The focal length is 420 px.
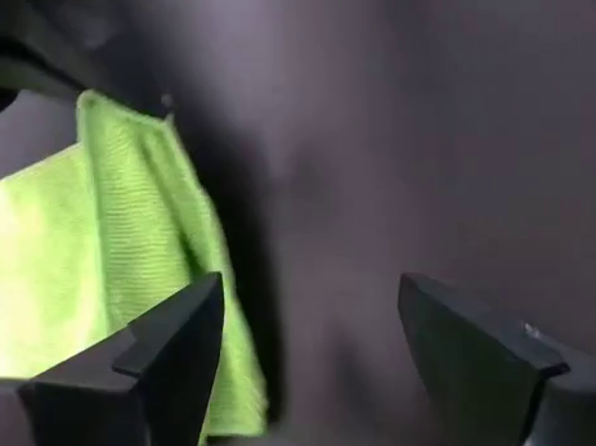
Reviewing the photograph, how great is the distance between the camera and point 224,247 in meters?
0.19

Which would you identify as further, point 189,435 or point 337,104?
point 337,104

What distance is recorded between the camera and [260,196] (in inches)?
7.76

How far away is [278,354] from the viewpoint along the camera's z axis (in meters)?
0.17

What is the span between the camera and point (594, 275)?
150 mm

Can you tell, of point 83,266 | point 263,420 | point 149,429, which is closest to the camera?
point 149,429

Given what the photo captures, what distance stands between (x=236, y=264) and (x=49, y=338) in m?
0.11

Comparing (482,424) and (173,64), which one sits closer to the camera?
(482,424)

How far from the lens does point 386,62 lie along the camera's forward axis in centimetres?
20.1

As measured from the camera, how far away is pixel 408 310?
0.339 feet

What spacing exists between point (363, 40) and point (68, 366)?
19.8cm

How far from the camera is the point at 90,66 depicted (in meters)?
0.15

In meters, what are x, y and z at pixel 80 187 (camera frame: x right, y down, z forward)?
(-0.121, -0.020, 0.224)

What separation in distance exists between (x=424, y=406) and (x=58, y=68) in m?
0.18

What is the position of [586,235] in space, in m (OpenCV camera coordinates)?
(0.104, 0.005, 0.154)

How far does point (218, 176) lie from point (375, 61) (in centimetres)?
9.5

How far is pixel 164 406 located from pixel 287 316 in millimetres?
111

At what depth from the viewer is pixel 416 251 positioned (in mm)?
169

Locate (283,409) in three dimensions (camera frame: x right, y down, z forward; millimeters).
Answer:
(-6, 74, 164)

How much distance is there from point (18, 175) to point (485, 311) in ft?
0.86

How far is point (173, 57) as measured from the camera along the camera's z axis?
0.24 meters

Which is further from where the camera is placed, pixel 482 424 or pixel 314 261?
pixel 314 261

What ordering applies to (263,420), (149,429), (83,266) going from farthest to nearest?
(83,266) > (263,420) > (149,429)
